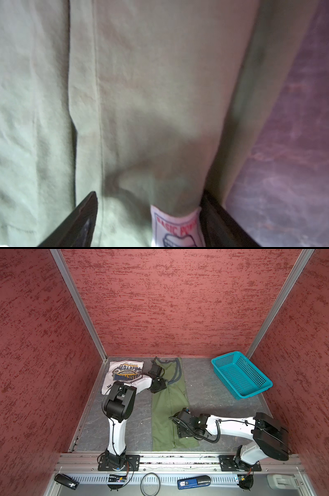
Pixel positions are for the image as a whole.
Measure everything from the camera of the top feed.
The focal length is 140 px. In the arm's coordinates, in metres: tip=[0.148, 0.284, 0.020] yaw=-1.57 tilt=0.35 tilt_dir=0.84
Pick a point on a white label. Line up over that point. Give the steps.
White label: at (177, 227)
Going straight down, the gripper lands at: (144, 198)
Error right in the picture ≈ 0.022 m
Error up in the picture ≈ -0.005 m
Picture right, in the arm's axes = (cos(yaw), sin(yaw)) = (cos(-1.57), sin(-1.57)) = (0.001, -1.000)
Picture up, in the arm's axes = (-sin(yaw), cos(yaw)) = (1.000, 0.001)
Move = error right · picture right + error up · picture up = 0.022 · (0.001, -1.000) + (-0.005) · (1.000, 0.001) = (-0.005, -0.022) m
Target = tip + move = (0.148, 0.284) + (-0.005, -0.022) = (0.143, 0.262) m
Distance to move = √((-0.005)² + (-0.022)²) = 0.023 m
Already lined up (within 0.02 m)? 0.023 ≥ 0.02, so no
